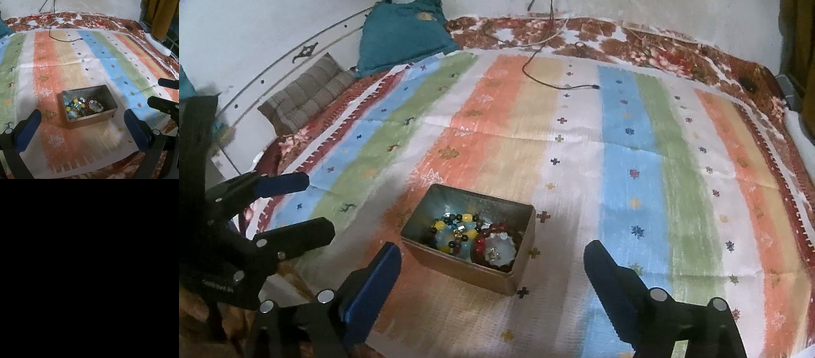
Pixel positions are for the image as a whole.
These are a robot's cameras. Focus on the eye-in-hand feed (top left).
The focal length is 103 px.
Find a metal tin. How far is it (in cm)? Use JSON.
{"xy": [98, 118], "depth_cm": 26.7}
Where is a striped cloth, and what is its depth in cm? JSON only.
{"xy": [64, 58], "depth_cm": 47.5}
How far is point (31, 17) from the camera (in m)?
0.771
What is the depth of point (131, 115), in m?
0.093
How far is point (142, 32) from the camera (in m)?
1.018
